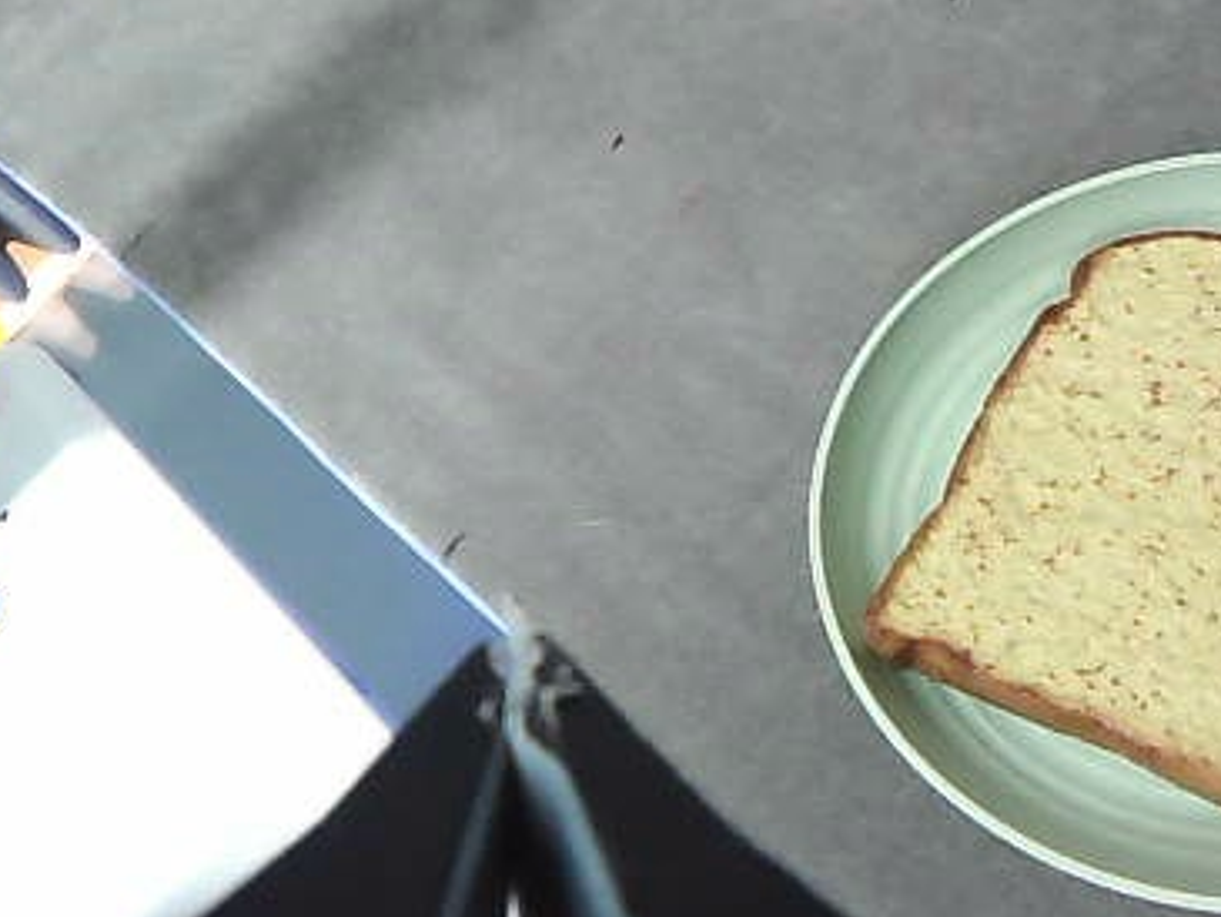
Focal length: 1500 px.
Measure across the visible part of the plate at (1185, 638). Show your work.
Real size ≈ 19.1 cm
Opposite edges: (1185, 158), (1185, 905)
Size in pixels = 905 − 158 = 747 px
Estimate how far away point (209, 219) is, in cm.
59.4
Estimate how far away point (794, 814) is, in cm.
39.7
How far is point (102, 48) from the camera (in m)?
0.675
